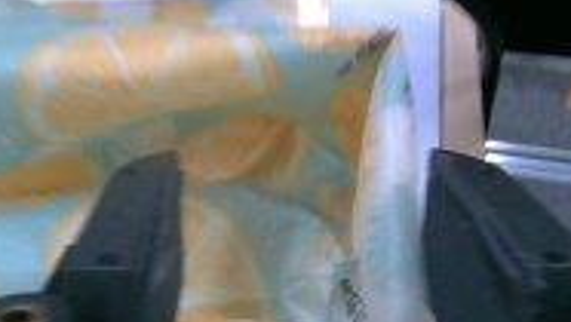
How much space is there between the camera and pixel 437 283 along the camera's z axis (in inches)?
3.76

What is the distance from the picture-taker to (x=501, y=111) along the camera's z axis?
57.30 inches

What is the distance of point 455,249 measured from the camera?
0.089 metres

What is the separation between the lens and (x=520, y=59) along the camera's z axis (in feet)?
5.243

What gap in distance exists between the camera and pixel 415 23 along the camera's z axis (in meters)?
0.384

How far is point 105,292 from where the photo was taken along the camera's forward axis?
2.76 inches

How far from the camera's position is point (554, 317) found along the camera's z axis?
0.072 metres
